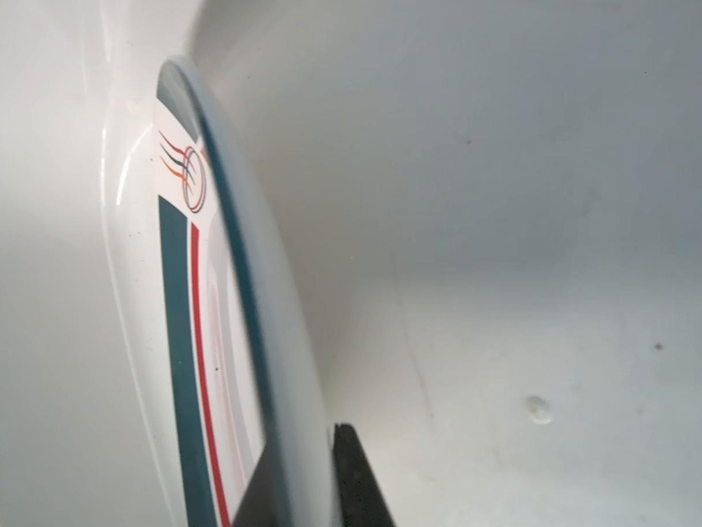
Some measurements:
camera-to-spot at pixel (435, 415) distance: 13 centimeters
depth order the spot at pixel (303, 526) vs the spot at pixel (123, 298) - farther: the spot at pixel (123, 298)
farther item, the spot at pixel (644, 158) vs the spot at pixel (346, 395): the spot at pixel (346, 395)
lens-to-spot at pixel (443, 279) distance: 12 centimeters
dist the spot at pixel (644, 158) to the spot at pixel (346, 395): 11 centimeters
camera-to-spot at pixel (356, 490) distance: 8 centimeters
3D distance between the spot at pixel (303, 526) and the spot at pixel (123, 298): 20 centimeters
